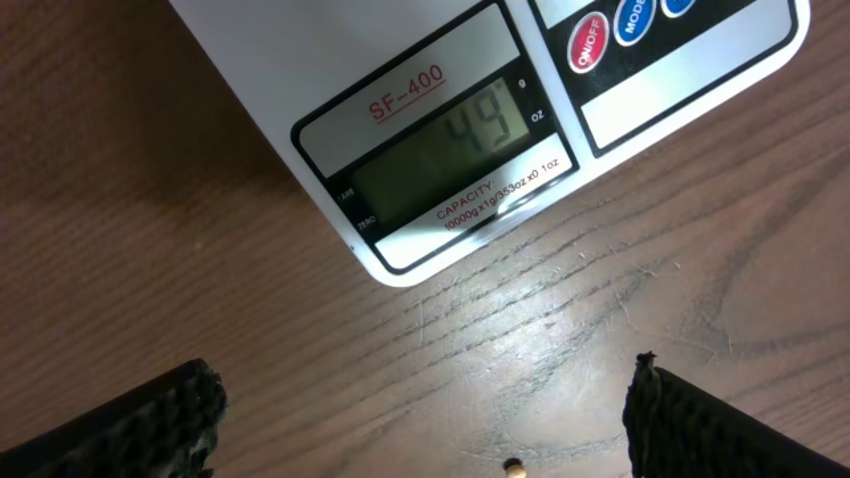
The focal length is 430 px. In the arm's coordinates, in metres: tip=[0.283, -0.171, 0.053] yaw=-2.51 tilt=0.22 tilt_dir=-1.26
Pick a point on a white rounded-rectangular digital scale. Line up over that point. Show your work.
White rounded-rectangular digital scale: pixel (444, 110)
Spot straight below the gripper: (412, 287)
Error right in the image ~ 0.008 m
Error up in the image ~ 0.061 m
Image right, in the arm's axes = (cos(yaw), sin(yaw)) = (cos(-2.51), sin(-2.51)) = (-0.807, -0.590)
Image up, in the arm's axes = (-sin(yaw), cos(yaw)) = (0.590, -0.807)
Move = error right * image right + error up * image up = 0.008 * (-0.807, -0.590) + 0.061 * (0.590, -0.807) = (0.030, -0.054) m
Target = tip + move = (0.283, -0.171) + (0.030, -0.054) = (0.313, -0.225) m
Distance to move = sqrt(0.030**2 + (-0.054)**2) = 0.062 m
Lined up to begin with (within 0.02 m)? 0.062 >= 0.02, so no
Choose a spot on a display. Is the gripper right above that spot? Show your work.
Display: pixel (405, 179)
Spot straight below the gripper: (412, 287)
Error right in the image ~ -0.003 m
Error up in the image ~ 0.041 m
Image right, in the arm's axes = (cos(yaw), sin(yaw)) = (cos(-2.51), sin(-2.51)) = (-0.807, -0.590)
Image up, in the arm's axes = (-sin(yaw), cos(yaw)) = (0.590, -0.807)
Move = error right * image right + error up * image up = -0.003 * (-0.807, -0.590) + 0.041 * (0.590, -0.807) = (0.027, -0.031) m
Target = tip + move = (0.283, -0.171) + (0.027, -0.031) = (0.310, -0.202) m
Distance to move = sqrt(0.027**2 + (-0.031)**2) = 0.041 m
Lined up (within 0.02 m)? 0.041 >= 0.02, so no
